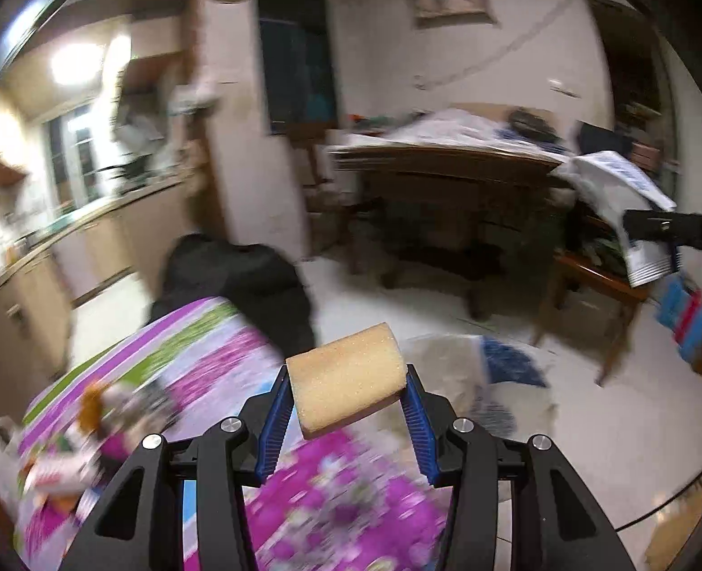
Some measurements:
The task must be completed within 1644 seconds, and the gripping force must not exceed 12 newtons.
What is the true 3D distance from the spot at pixel (x=471, y=264) to the tan rectangular sponge block at pixel (x=348, y=377)? Give it in cm.
The 3D distance between the spot at pixel (x=471, y=264) and the tan rectangular sponge block at pixel (x=348, y=377) comes to 126.3 centimetres.
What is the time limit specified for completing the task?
1644 seconds
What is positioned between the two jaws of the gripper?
A tan, rectangular, sponge-like block is between the two jaws of the gripper.
In terms of distance from the camera, by what margin does the spot at pixel (x=308, y=172) exceed the tan rectangular sponge block at pixel (x=348, y=377)? Give it in cm.
The offset in depth of the spot at pixel (x=308, y=172) relative to the tan rectangular sponge block at pixel (x=348, y=377) is 160.7 centimetres.
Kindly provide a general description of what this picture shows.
A black gripper with blue inner pads holds a tan block above a colourful patterned cloth, in a cluttered room with a large table, chairs and a kitchen counter in the background.
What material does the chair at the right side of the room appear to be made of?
It appears to be wood.
is the spot at pixel (x=549, y=253) more distant from the lens than the spot at pixel (x=315, y=211)
No
